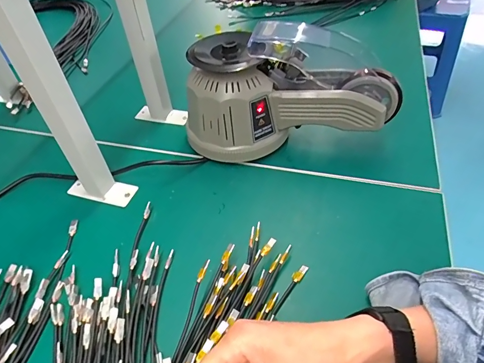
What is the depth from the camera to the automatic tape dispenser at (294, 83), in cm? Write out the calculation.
Edge pixels: (185, 129), (395, 79)
Actual size across the line of sight ≈ 30.7 cm
Size in pixels = √((395 − 185)² + (129 − 79)²) = 216 px
Focal length ≈ 350 px
Distance = focal length × actual size ÷ size in pixels = 350 × 30.7 ÷ 216 = 49.7 cm
